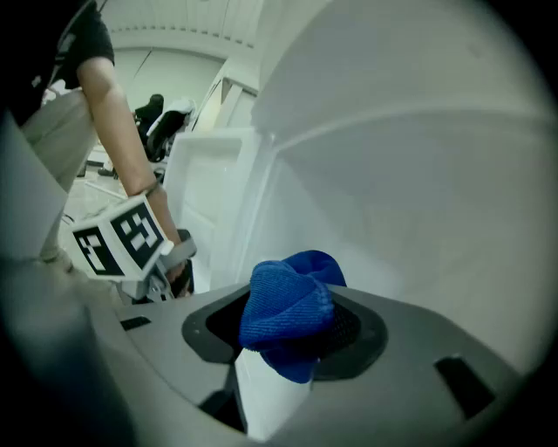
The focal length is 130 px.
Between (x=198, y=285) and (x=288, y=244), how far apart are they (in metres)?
0.244

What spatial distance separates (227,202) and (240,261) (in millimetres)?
88

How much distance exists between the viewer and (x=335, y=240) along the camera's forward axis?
20.5 cm

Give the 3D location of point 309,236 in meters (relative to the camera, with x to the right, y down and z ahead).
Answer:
(0.044, 0.024, 0.192)

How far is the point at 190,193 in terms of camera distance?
282 millimetres

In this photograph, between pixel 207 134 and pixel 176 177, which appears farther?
pixel 176 177

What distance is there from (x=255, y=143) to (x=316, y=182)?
0.318 feet

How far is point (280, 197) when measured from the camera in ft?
0.554

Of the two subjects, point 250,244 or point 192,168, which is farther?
point 192,168

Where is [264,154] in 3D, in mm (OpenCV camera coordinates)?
(-21, -87, 163)

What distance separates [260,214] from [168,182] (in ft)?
0.979

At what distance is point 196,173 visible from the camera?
10.64 inches

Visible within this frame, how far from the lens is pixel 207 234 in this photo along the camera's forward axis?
25.6 centimetres

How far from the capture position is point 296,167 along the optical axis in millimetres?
155

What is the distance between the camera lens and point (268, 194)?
16.6cm

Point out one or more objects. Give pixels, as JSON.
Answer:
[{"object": "blue cloth", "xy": [292, 315]}]

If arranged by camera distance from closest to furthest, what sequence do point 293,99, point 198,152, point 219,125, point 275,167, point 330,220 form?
point 293,99 → point 275,167 → point 330,220 → point 198,152 → point 219,125

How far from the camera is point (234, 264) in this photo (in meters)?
0.191
